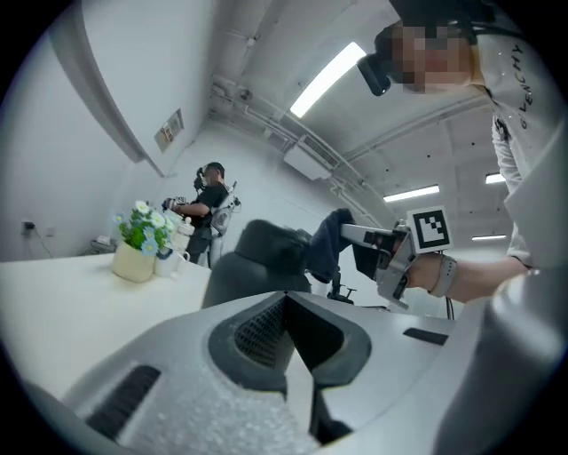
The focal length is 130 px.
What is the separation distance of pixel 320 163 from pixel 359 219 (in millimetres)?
2530

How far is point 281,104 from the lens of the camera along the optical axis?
6.220 ft

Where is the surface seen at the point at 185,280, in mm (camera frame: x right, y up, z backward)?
(-353, -191, -390)

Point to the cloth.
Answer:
(327,245)

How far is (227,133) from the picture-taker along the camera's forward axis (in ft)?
7.965

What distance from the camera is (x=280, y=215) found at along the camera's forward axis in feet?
9.550

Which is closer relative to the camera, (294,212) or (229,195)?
(229,195)

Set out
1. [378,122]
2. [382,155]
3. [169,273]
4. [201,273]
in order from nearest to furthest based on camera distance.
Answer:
[169,273], [201,273], [378,122], [382,155]

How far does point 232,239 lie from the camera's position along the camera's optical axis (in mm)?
2396

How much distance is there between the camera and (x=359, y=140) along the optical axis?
7.253 feet

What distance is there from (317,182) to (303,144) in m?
1.338

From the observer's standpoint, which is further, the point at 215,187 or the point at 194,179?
the point at 194,179

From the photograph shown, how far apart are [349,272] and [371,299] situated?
164.9cm

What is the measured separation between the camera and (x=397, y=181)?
2.814m

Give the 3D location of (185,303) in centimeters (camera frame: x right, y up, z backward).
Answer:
(-25.8, -20.1, -27.3)

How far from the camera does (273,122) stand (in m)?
2.239

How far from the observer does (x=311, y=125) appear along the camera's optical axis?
2.287 m

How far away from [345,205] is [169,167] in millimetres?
4494

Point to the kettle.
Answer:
[256, 263]
